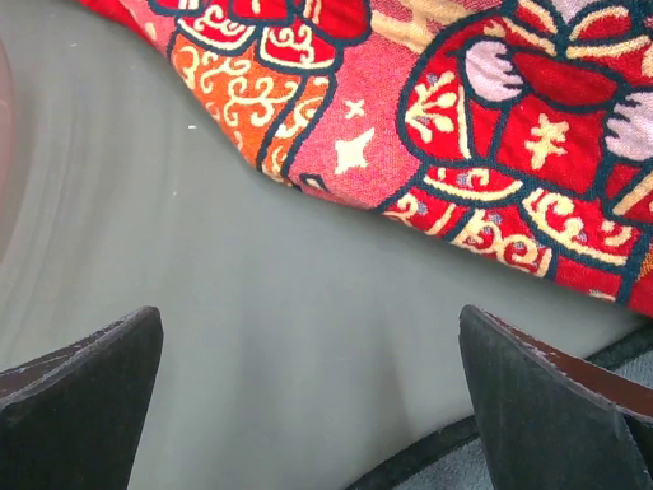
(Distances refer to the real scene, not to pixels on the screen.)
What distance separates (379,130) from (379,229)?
0.054 metres

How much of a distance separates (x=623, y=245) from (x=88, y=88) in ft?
1.004

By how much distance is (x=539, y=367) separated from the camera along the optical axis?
0.099m

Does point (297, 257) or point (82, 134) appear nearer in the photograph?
point (297, 257)

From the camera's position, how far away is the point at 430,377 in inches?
8.55

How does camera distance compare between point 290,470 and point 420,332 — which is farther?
point 420,332

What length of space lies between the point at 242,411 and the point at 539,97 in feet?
0.552

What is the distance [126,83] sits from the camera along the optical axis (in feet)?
1.030

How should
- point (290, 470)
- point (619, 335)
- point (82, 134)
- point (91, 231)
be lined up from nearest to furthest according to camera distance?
point (290, 470), point (619, 335), point (91, 231), point (82, 134)

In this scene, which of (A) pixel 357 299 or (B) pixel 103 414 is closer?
(B) pixel 103 414

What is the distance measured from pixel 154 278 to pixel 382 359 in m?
0.116

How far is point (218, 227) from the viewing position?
258mm

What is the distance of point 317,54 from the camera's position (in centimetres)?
23.9

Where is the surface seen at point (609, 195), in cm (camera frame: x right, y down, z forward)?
(9.9, -1.7, 17.4)

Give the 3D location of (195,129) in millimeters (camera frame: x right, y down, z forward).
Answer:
(-77, -68, 294)

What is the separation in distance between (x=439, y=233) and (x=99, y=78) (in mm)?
241

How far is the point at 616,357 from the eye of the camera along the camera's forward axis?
0.217 meters

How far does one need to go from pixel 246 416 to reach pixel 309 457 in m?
0.031

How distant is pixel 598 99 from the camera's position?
0.519 ft

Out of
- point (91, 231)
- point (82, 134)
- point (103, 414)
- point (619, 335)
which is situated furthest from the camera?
point (82, 134)

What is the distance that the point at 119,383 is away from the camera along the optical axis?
0.380ft

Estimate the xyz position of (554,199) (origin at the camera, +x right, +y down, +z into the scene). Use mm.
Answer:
(85, -17, 187)

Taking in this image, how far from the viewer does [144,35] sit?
1.042 ft
